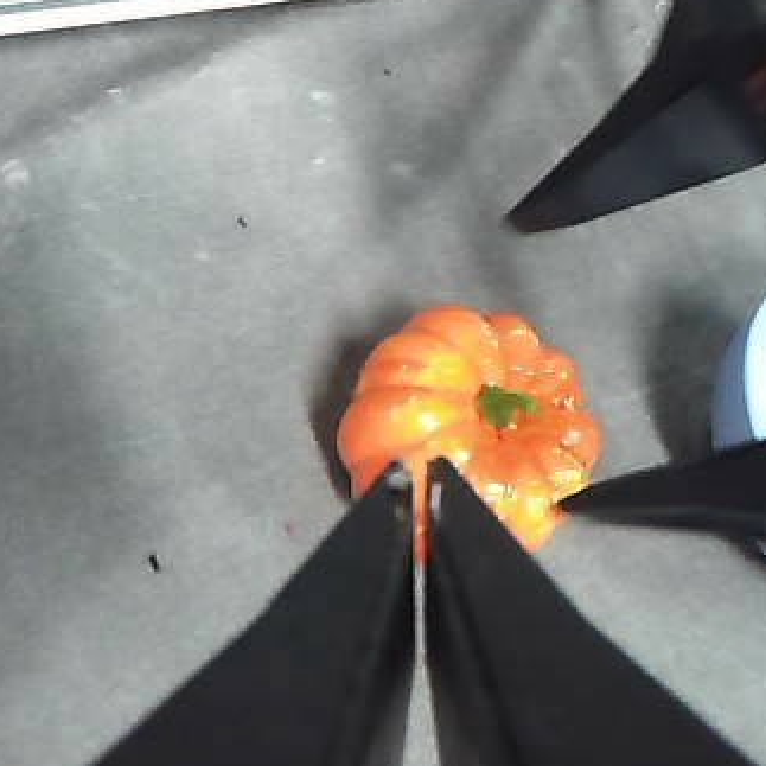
In the photo, the orange pumpkin is found to the right of the gripper.
The axial distance from the jaws to the orange pumpkin is 19.3 centimeters.
